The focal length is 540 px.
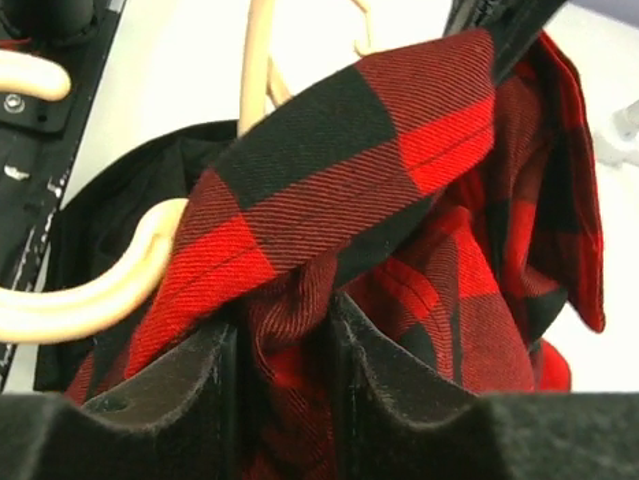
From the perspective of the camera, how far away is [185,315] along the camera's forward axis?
0.109 m

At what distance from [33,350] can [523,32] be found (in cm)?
31.0

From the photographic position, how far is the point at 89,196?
0.331m

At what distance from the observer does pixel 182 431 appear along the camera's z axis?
60 mm

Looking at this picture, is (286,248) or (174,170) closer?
(286,248)

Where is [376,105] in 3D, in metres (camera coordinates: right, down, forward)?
(0.013, -0.031, 0.124)

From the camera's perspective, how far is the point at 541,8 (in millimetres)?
142

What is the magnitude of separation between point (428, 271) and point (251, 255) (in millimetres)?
75

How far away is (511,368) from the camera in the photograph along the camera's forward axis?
18.2 cm

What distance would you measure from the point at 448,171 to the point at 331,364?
0.055 metres

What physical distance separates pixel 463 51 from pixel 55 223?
29.1 cm

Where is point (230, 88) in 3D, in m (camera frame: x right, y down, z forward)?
(-0.073, -0.125, 0.439)

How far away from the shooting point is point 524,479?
0.033 meters

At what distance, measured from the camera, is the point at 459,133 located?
0.135 metres

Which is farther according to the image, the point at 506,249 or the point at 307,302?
the point at 506,249

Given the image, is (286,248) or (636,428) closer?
(636,428)

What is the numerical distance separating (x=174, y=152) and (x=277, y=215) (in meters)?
0.265

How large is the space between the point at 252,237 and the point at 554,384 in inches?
14.25

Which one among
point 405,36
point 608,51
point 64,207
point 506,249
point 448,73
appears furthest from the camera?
point 608,51

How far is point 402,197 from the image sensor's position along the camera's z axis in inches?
4.89

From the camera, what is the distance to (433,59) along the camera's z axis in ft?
0.440

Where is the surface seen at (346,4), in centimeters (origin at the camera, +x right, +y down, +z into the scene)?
(2.6, -22.9, 52.5)

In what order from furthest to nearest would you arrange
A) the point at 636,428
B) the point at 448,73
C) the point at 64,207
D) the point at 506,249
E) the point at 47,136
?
the point at 47,136 > the point at 64,207 > the point at 506,249 > the point at 448,73 > the point at 636,428
